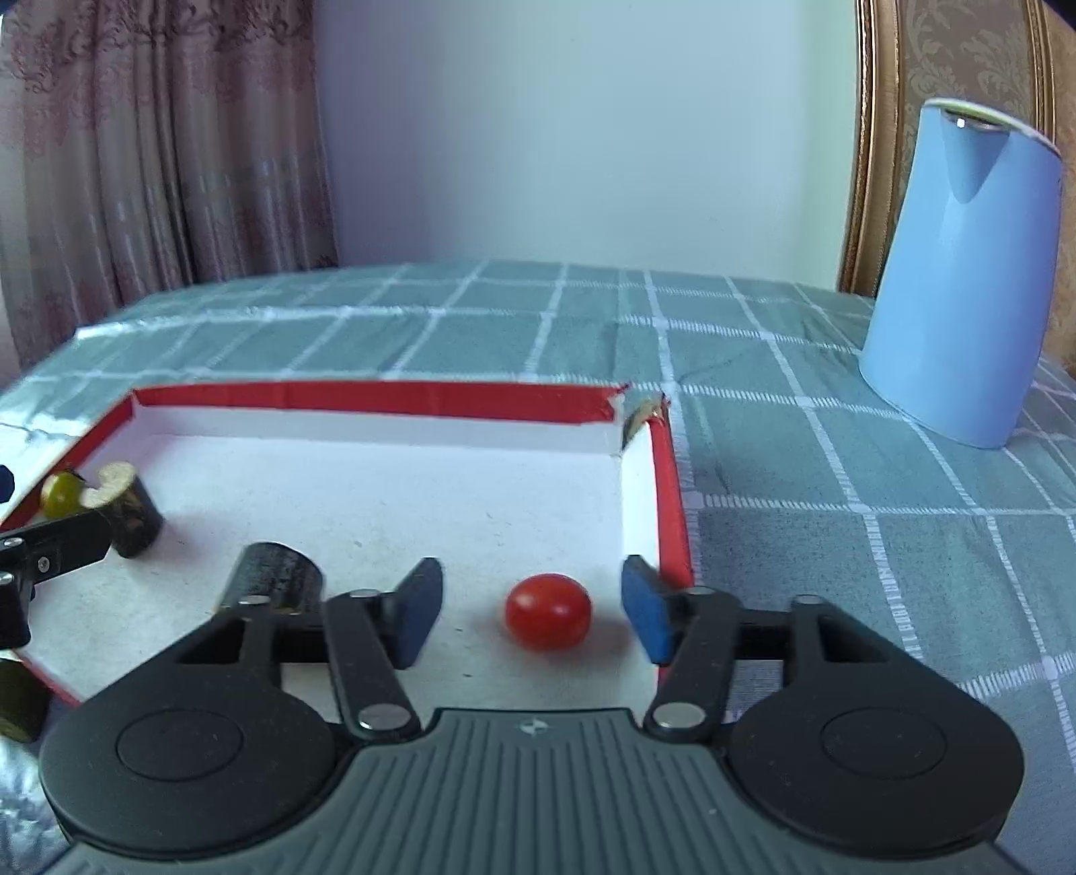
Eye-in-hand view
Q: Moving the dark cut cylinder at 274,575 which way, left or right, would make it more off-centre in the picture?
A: left
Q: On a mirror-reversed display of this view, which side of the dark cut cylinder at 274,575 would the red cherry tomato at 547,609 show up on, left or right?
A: left
